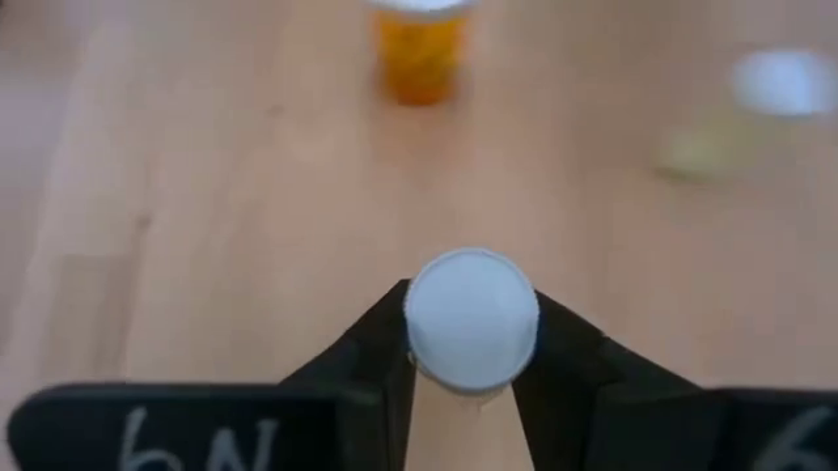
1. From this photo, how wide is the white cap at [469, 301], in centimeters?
About 2.6 cm.
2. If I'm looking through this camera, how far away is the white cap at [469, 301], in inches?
About 3.4 in.
